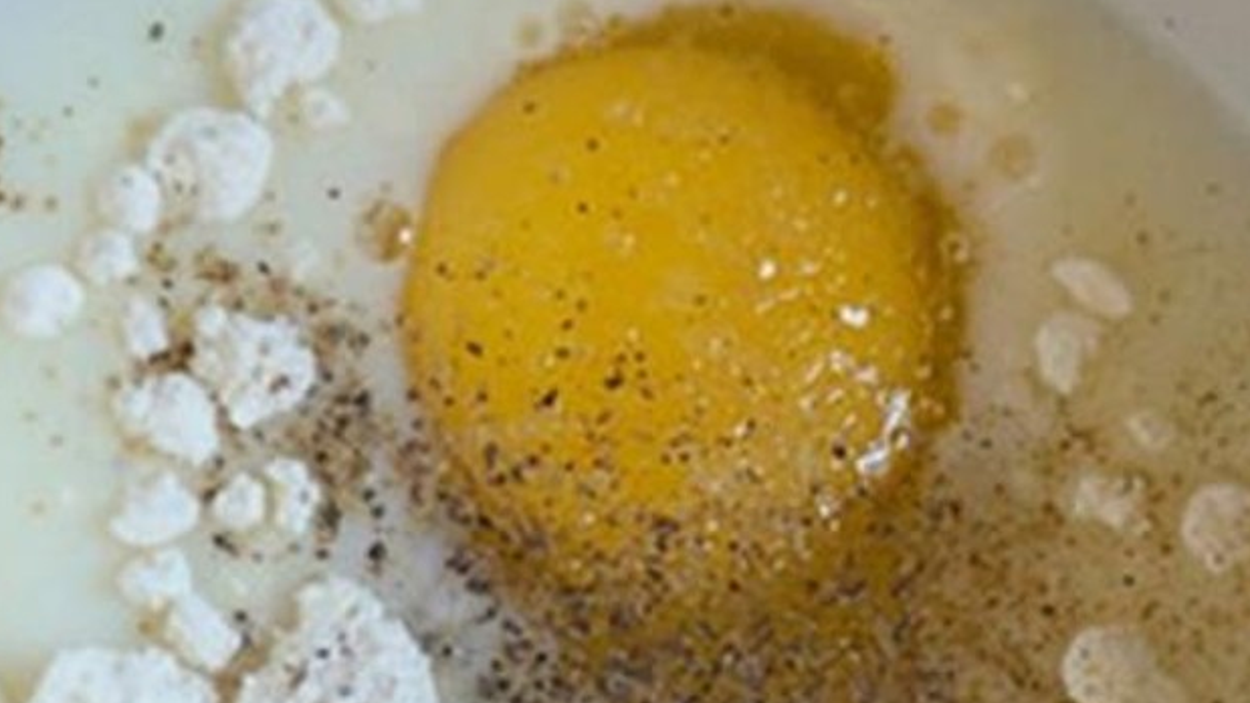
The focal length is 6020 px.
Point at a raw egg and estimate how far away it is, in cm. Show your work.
Position in the image: (681, 304)
Endpoints: (618, 598), (750, 7)
Size in the image = sqrt((750 - 618)^2 + (598 - 7)^2) = 606 px
Real size: about 3.9 cm
Depth = focal length * real size / size in the image = 6020 * 3.9 / 606 = 38.7 cm
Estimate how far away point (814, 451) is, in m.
0.388
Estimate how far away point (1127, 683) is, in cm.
38.6
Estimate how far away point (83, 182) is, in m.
0.387
